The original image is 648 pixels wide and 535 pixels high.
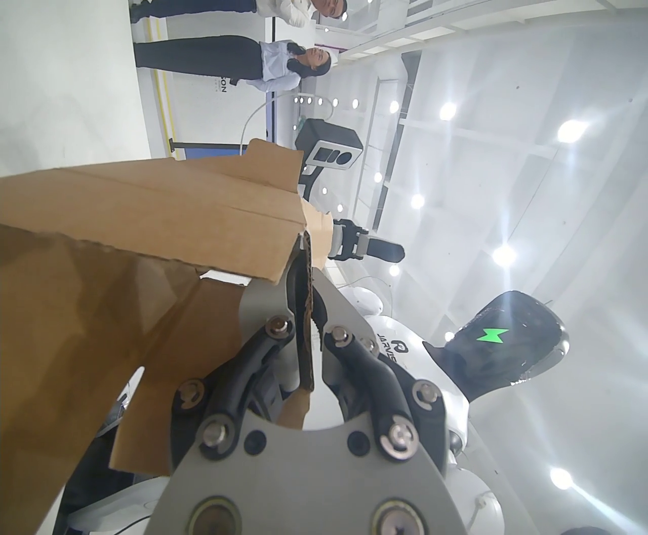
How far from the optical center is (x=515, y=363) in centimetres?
47.2

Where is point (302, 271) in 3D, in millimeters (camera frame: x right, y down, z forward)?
(-4, 0, 118)

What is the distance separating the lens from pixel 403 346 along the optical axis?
480 millimetres

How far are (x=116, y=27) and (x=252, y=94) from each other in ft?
8.052

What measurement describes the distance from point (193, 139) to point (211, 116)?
0.306 m

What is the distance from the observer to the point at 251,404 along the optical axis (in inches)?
2.90

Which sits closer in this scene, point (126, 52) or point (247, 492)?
point (247, 492)

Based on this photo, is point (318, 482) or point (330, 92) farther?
point (330, 92)

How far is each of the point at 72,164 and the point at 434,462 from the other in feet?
1.539

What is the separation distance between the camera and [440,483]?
0.049m

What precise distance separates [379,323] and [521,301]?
29.7 centimetres

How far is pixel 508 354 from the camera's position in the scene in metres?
0.478

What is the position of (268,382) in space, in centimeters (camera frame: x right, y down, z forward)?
(-1.5, 3.9, 8.4)

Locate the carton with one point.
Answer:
(151, 213)

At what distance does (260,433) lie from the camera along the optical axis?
61 millimetres

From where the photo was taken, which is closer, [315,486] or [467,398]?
[315,486]

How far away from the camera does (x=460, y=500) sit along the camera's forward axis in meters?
0.325

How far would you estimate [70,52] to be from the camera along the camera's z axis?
0.280 metres
